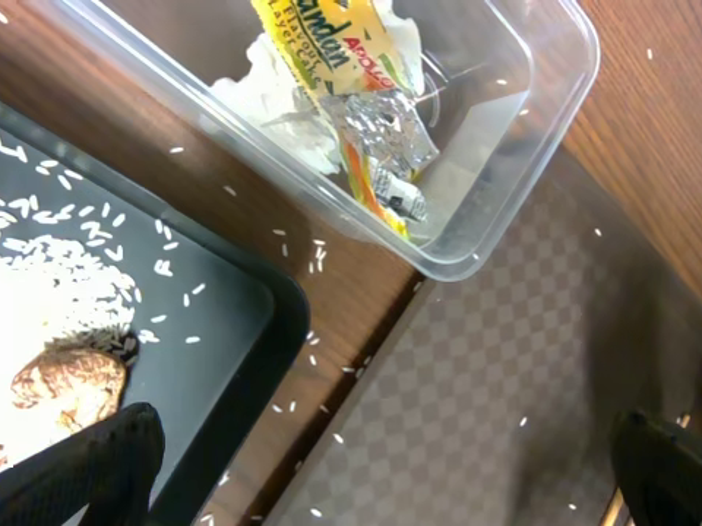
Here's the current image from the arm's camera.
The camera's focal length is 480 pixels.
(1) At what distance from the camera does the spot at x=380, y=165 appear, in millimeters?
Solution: 205
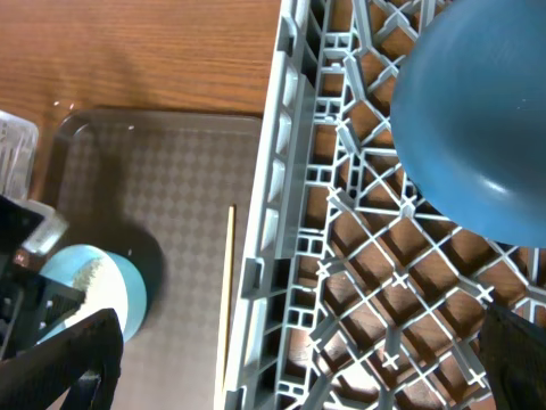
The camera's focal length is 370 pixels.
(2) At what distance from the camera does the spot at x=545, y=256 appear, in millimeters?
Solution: 283
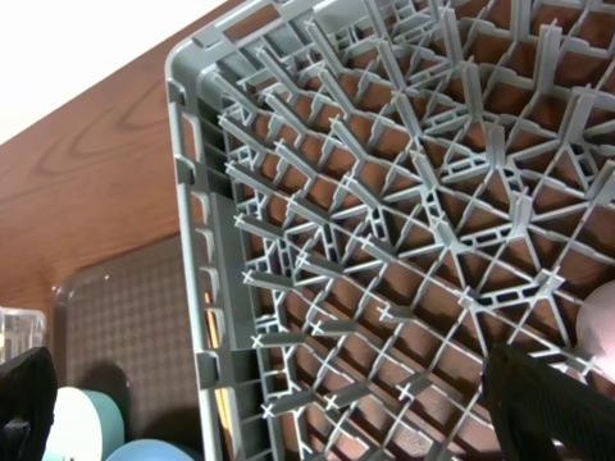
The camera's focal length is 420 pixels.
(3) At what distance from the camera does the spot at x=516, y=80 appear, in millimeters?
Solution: 368
